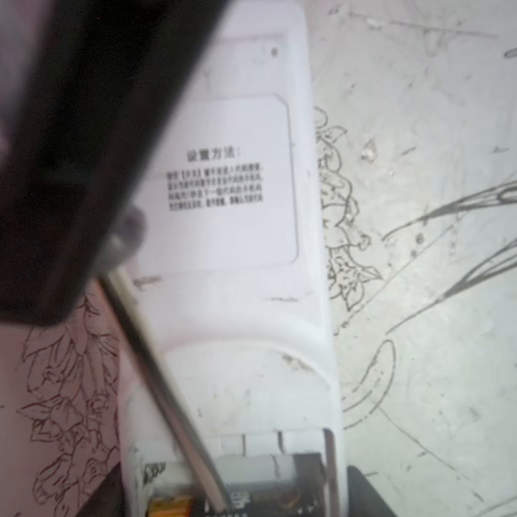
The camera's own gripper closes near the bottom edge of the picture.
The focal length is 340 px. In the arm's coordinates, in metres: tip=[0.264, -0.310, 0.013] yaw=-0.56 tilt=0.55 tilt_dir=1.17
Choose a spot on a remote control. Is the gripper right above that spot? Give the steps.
Remote control: pixel (242, 333)
Spot straight below the gripper: (233, 488)
Gap right in the picture ≈ 0.004 m
Gap up in the picture ≈ 0.040 m
Picture right, in the arm's axes = (cos(yaw), sin(yaw)) = (cos(-0.56), sin(-0.56)) = (0.847, -0.531)
Picture up, in the arm's axes = (-sin(yaw), cos(yaw)) = (0.531, 0.847)
Move = gap right × picture right + gap up × picture up = 0.004 × (0.847, -0.531) + 0.040 × (0.531, 0.847) = (0.025, 0.032) m
Target = tip + move = (0.264, -0.310) + (0.025, 0.032) = (0.289, -0.278) m
Distance to move = √(0.025² + 0.032²) = 0.041 m
Lined up (within 0.02 m)? 0.041 ≥ 0.02, so no
